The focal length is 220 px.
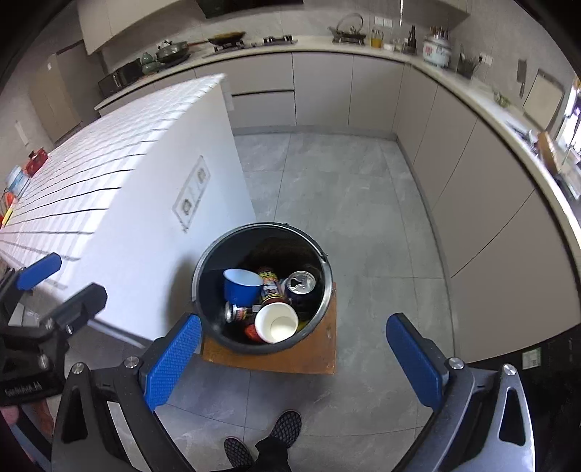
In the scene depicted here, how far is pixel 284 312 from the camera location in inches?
14.96

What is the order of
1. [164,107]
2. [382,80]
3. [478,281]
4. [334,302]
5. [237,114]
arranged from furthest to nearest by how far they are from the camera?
[237,114], [382,80], [478,281], [334,302], [164,107]

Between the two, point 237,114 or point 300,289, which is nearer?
point 300,289

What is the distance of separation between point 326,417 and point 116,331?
0.884m

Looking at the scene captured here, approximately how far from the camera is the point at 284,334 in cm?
36.5

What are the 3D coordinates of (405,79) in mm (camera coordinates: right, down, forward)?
(839, -1268, 1131)

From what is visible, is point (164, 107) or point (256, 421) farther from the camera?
point (256, 421)

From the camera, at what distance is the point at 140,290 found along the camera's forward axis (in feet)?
1.041

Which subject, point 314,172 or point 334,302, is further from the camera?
point 314,172

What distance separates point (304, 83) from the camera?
135.2 centimetres

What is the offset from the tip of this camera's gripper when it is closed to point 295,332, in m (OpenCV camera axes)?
(0.002, 0.102, 0.228)

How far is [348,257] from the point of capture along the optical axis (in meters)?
1.147

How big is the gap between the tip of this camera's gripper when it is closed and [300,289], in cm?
28.4

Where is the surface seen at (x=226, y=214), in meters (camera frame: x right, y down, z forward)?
(-0.224, -0.120, 0.717)

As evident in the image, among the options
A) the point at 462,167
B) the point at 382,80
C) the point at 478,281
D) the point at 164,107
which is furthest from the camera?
the point at 382,80

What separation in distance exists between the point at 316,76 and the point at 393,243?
1317 mm

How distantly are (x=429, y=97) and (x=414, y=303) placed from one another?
4.011 ft

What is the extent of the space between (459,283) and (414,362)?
1105 millimetres

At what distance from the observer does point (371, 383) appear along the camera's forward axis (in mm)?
818

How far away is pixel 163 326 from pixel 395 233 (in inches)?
48.18

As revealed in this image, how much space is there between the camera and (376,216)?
1.274 meters

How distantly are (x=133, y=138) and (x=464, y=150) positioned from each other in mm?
1218

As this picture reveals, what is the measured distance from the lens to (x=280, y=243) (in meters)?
0.455

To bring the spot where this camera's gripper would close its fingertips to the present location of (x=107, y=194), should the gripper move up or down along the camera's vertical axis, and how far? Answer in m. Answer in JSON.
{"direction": "up", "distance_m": 0.116}

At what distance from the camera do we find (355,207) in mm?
1319

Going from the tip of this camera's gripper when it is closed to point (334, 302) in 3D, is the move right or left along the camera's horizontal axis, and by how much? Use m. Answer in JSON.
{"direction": "right", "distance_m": 0.114}

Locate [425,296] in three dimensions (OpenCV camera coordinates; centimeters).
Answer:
(69.5, 24.2, 100.1)
